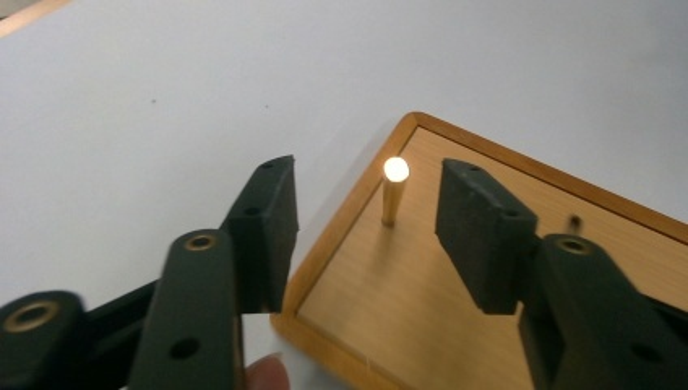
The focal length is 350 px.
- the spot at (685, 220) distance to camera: 0.167 m
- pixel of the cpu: not in frame
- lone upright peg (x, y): (393, 194)
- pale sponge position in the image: pale sponge not found
